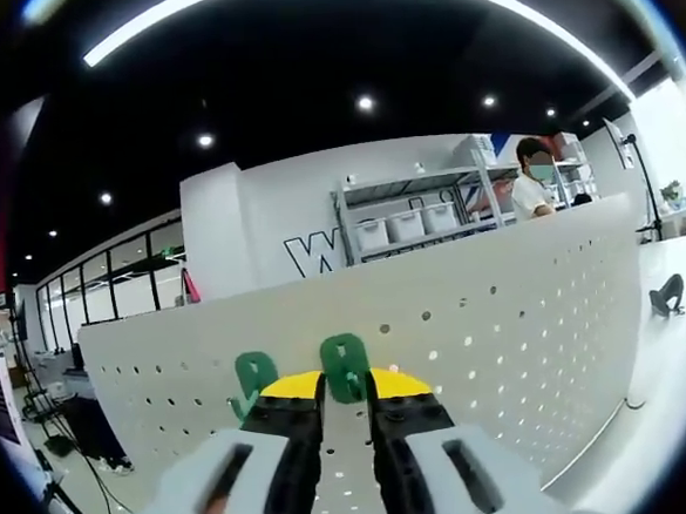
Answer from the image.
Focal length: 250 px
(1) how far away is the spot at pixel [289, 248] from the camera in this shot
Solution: about 2.56 m
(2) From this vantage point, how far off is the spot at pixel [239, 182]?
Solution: about 2.46 m
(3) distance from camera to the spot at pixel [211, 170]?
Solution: about 2.33 m
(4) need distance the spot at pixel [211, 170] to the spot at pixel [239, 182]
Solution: about 0.36 m
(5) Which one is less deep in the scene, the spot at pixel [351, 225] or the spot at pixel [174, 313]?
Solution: the spot at pixel [174, 313]
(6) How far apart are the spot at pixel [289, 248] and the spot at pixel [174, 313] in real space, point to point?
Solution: about 2.48 m
